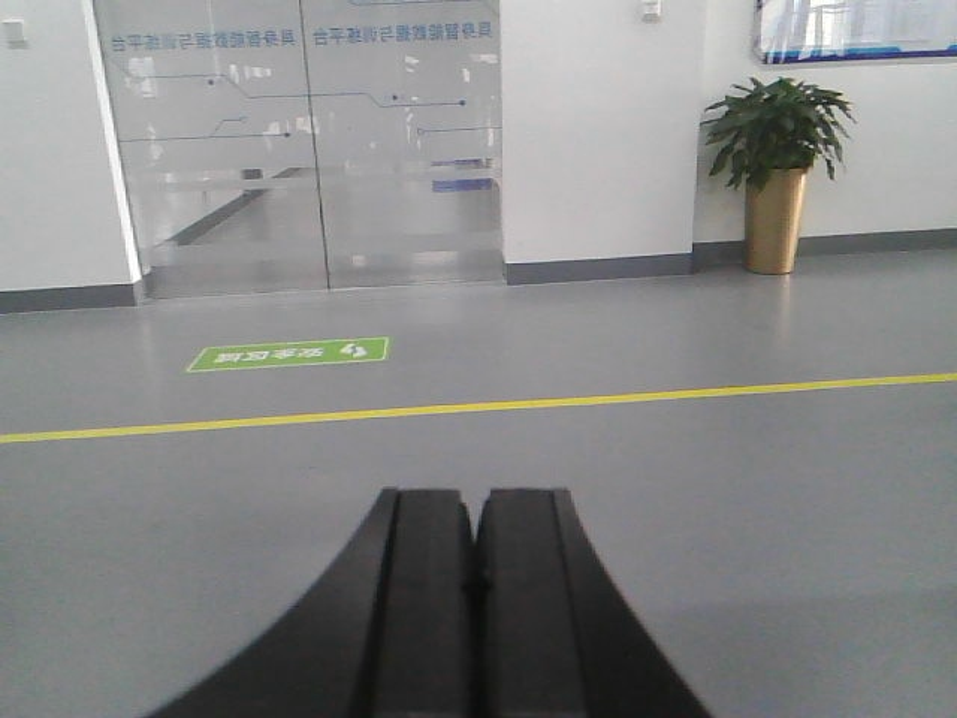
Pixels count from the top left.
The tall golden pot is how far from the camera? Use m. No need to be exact. Return JSON.
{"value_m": 3.6}
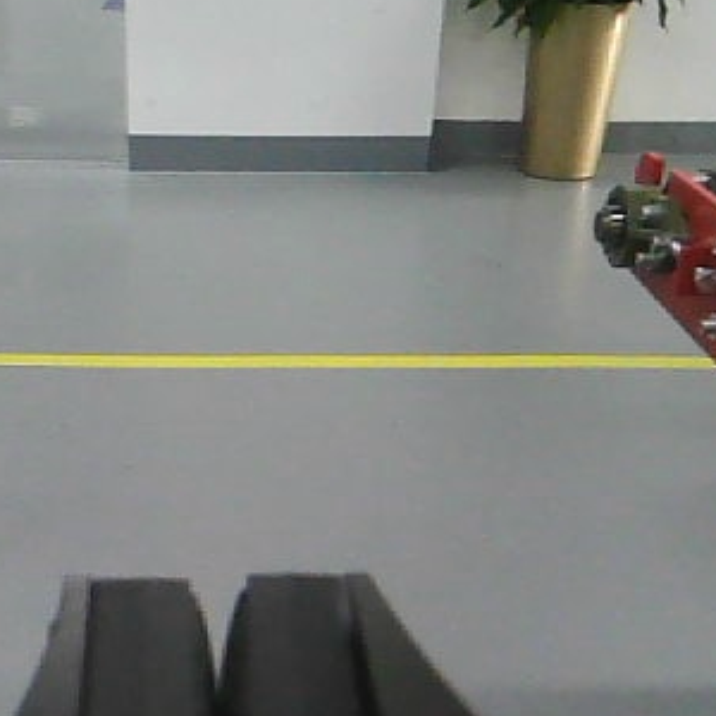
The tall golden pot is how far from the camera? Use m. No need to be exact. Return JSON.
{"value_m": 3.5}
